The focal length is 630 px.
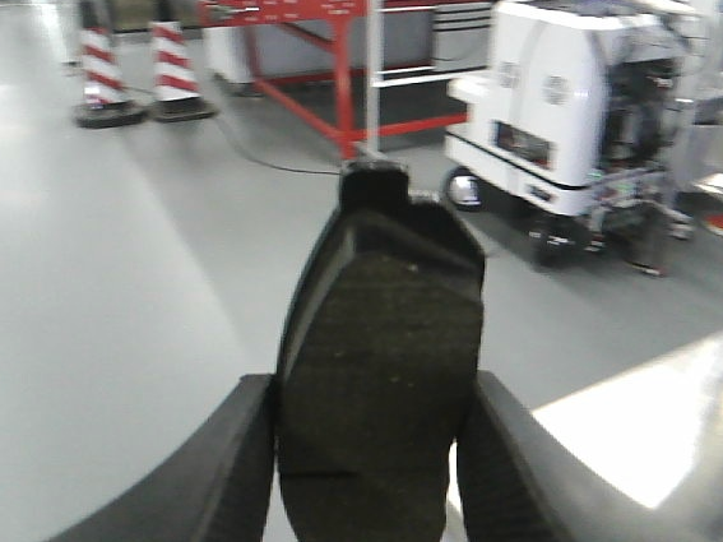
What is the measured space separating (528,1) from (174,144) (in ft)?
6.31

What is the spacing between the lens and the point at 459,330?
0.365ft

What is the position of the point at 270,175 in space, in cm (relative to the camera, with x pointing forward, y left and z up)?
(288.1, 41.5, 43.9)

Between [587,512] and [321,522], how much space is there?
69mm

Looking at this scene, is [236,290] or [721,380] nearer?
[721,380]

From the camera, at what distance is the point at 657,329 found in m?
1.89

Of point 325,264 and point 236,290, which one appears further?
point 236,290

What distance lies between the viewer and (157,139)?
3290 mm

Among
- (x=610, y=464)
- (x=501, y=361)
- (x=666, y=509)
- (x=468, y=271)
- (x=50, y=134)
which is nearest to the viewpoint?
(x=468, y=271)

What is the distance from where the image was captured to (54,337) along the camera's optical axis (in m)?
1.88

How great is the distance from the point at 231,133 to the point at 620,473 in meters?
3.18

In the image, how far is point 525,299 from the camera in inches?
80.02

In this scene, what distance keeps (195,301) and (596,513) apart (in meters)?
2.04

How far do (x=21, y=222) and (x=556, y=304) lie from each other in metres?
2.03

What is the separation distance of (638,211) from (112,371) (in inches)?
70.09

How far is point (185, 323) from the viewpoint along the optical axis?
1933mm

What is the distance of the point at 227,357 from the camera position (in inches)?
70.61

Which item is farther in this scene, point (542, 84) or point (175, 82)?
point (175, 82)

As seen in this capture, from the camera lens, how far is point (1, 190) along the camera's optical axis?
2.73 meters

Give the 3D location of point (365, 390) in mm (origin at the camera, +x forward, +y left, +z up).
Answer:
(115, -1, -22)

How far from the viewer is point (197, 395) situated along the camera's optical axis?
166.3cm

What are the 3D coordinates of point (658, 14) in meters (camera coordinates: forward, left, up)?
(1.876, -0.887, 0.767)

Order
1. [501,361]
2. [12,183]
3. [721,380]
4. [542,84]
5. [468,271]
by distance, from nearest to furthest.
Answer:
[468,271] < [721,380] < [501,361] < [542,84] < [12,183]
